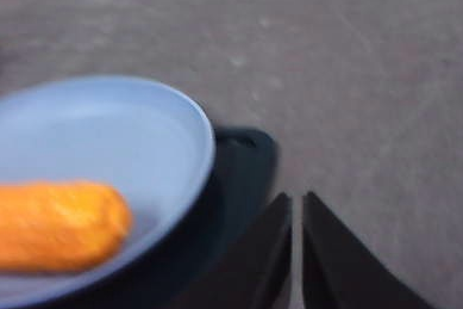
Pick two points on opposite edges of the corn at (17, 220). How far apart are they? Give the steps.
Physical size ≈ 4.3 cm
Edge pixels: (17, 185), (17, 271)
Apparent size = 271 - 185 = 86 px
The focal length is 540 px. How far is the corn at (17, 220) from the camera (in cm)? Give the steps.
Distance = focal length * physical size / apparent size = 540 * 4.3 / 86 = 27.0 cm
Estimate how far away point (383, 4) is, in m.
0.586
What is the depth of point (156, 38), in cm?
54.5
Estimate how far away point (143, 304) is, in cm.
27.9
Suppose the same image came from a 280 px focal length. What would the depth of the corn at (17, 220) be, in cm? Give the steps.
Distance = focal length * physical size / apparent size = 280 * 4.3 / 86 = 14.0 cm
